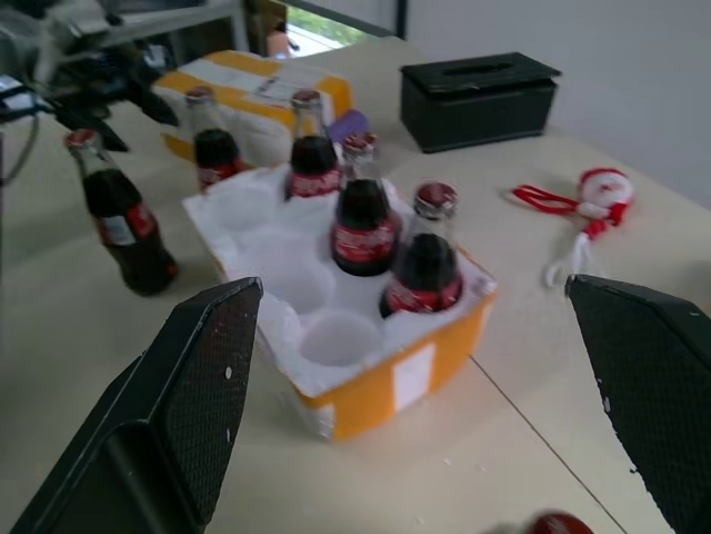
Before I pick it up, is the bottle near (x=127, y=227) wider than 0.1 m?
(a) No
(b) Yes
a
Let me know the length of the bottle near (x=127, y=227).
(a) 0.167 m
(b) 0.022 m
(c) 0.085 m
(d) 0.044 m
a
